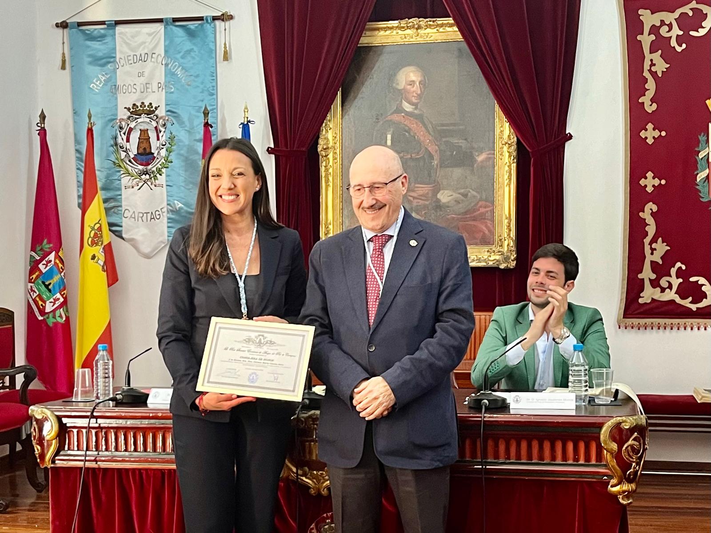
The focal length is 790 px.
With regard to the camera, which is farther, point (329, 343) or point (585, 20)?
point (585, 20)

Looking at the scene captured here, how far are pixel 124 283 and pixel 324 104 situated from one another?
6.54 ft

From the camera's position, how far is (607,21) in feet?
17.5

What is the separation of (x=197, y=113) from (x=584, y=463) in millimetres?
4015

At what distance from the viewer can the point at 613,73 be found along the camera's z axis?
17.5 feet

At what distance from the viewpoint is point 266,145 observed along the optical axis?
18.7 ft

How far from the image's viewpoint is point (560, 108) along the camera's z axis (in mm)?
5297

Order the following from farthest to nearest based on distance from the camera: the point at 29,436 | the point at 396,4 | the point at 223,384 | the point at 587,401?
the point at 396,4 > the point at 29,436 > the point at 587,401 > the point at 223,384

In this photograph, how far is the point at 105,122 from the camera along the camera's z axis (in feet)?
19.2

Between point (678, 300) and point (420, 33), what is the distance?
2.52 m

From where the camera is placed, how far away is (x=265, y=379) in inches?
91.7

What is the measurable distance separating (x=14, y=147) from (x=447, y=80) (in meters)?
3.13

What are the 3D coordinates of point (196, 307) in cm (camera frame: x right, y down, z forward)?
(-50, 13, 246)

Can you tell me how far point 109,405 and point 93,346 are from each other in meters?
2.77

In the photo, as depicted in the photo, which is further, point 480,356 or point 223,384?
point 480,356

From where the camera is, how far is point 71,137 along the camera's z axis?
5887 millimetres

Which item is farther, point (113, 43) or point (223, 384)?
point (113, 43)

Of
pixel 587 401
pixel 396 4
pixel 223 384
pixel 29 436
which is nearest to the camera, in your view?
pixel 223 384

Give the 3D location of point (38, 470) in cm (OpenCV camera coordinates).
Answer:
(-206, 133, 511)

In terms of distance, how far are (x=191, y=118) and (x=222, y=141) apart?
3346 mm

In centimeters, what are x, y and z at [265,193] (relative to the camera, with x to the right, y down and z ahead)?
(-30, -24, 260)

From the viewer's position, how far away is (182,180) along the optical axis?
574cm

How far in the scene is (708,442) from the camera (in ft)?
17.1
